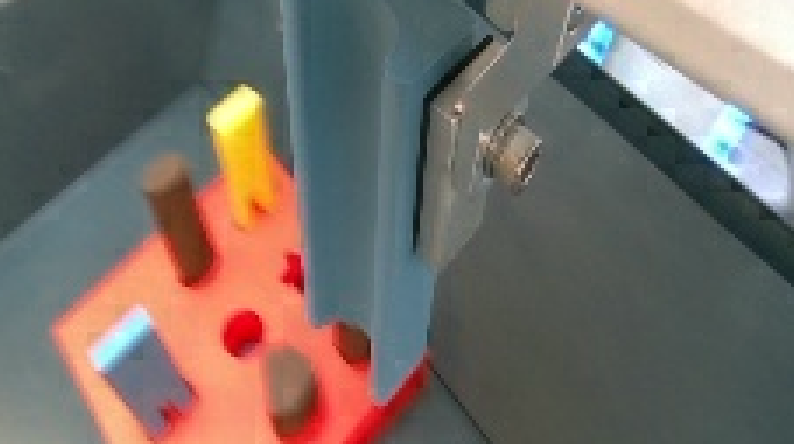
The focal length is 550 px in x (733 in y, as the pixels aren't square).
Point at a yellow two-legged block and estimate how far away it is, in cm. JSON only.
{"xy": [239, 124], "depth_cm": 42.8}
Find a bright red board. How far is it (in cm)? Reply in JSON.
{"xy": [225, 431], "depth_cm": 42.8}
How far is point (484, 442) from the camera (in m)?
0.470
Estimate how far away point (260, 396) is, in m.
0.438
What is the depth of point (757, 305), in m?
0.344
